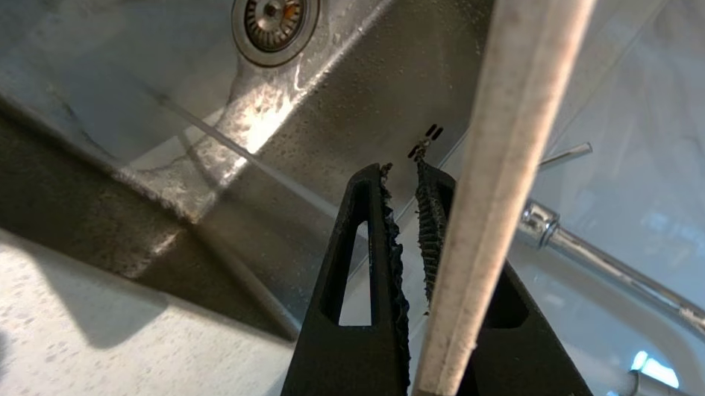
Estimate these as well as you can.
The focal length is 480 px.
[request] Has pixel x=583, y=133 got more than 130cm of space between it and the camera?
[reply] Nope.
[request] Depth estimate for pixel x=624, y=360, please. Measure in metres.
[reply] Close to 0.478m.
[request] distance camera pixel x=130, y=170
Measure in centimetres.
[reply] Roughly 47.4cm from the viewpoint.
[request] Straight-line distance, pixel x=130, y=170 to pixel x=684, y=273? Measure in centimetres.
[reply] It comes to 58.0cm.
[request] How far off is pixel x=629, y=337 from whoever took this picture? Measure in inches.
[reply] Around 19.1in.
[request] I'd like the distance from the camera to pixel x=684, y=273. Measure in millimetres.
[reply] 496mm from the camera.
